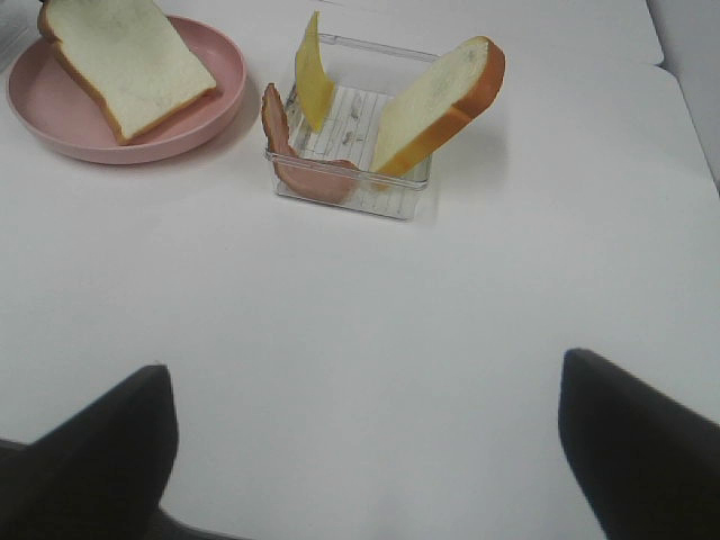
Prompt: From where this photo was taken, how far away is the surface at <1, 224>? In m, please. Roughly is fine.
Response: 0.43 metres.

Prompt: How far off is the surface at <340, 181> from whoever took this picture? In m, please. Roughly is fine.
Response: 0.46 metres.

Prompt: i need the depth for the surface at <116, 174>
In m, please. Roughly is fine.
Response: 0.47 metres.

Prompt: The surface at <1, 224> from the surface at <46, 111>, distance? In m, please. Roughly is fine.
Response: 0.13 metres.

